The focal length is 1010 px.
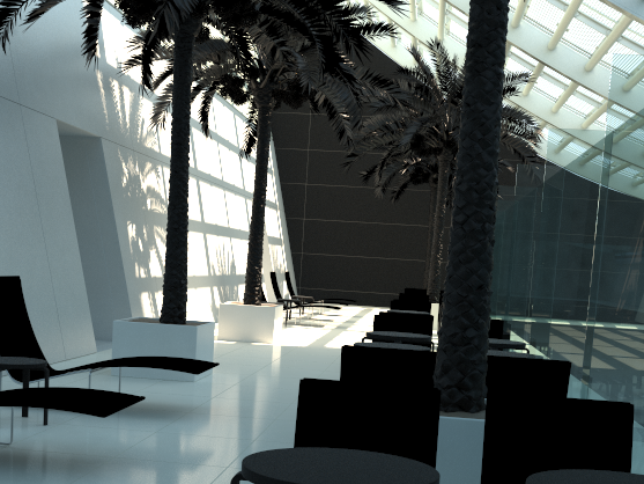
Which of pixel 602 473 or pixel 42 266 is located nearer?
pixel 602 473

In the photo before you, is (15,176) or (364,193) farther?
(364,193)

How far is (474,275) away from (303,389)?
1532 mm

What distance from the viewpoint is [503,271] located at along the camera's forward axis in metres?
14.0

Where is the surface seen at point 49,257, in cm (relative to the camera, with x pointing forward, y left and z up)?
(1303, 352, -21)

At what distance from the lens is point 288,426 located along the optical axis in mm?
8814

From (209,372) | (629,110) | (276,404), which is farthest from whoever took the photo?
(209,372)

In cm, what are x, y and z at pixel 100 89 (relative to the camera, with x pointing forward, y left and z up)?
(1668, 358, 241)

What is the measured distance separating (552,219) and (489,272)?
2.42 metres

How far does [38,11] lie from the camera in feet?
43.4

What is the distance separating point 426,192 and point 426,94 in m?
12.9

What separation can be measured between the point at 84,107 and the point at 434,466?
12.0 meters

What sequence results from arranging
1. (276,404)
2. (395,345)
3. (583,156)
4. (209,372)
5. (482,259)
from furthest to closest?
1. (209,372)
2. (276,404)
3. (395,345)
4. (583,156)
5. (482,259)

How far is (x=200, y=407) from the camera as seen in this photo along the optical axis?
9650mm

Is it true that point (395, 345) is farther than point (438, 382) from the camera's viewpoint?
Yes

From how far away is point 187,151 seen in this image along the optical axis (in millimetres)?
12256

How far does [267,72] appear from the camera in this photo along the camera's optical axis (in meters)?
18.2

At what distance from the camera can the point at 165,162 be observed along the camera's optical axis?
66.5 ft

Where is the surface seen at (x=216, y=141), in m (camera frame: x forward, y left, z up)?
(26.07, 2.67, 2.48)

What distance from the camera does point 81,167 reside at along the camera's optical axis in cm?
1628

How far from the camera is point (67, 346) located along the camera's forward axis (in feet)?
42.9

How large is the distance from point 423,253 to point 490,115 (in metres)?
30.4

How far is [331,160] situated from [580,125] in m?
10.2
